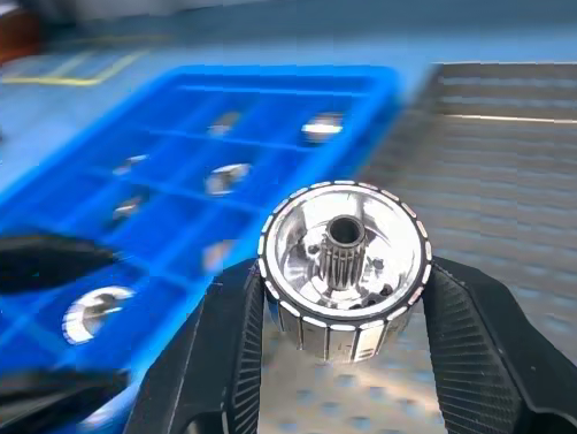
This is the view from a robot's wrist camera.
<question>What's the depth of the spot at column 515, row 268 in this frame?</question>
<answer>23.4 centimetres</answer>
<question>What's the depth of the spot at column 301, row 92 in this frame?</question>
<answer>36.8 centimetres</answer>
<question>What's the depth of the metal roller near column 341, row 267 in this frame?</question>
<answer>9.4 centimetres</answer>
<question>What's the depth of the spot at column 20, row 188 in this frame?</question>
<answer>34.1 centimetres</answer>
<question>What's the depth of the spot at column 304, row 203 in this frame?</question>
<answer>10.4 centimetres</answer>
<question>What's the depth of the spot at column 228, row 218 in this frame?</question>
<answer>28.6 centimetres</answer>
